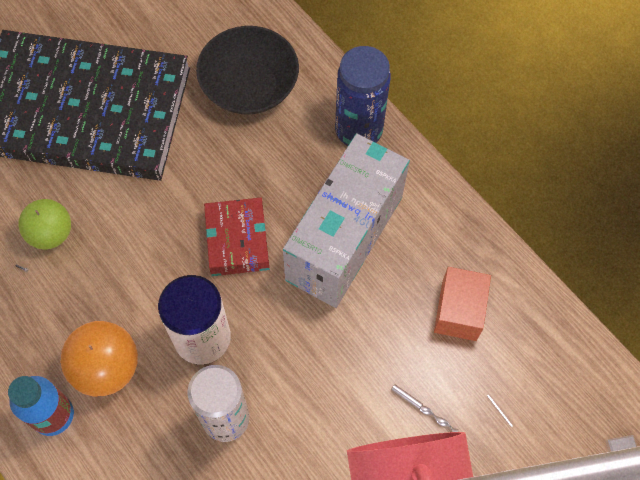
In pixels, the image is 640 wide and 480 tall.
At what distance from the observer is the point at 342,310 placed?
1069 millimetres

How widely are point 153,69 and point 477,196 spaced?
17.40 inches

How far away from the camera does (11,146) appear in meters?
1.120

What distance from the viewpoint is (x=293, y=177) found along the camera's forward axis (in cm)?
113.7

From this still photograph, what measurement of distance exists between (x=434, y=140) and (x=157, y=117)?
34.71 inches

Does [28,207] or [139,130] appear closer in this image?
[28,207]

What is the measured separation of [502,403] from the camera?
1.027m

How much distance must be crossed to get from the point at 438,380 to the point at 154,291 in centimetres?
34.8

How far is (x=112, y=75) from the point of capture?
1.161 m

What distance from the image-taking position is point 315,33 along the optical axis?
4.009ft

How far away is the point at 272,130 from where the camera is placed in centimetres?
116.3

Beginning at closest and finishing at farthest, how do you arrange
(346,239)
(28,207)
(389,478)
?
1. (389,478)
2. (346,239)
3. (28,207)

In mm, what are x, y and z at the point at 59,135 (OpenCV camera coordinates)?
(-323, -129, 1127)

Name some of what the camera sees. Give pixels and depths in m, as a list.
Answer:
- bowl (247,69): 1.194 m

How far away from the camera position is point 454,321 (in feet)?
3.325

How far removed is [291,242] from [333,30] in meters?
1.116

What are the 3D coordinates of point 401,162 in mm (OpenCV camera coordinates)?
(92, -88, 1032)
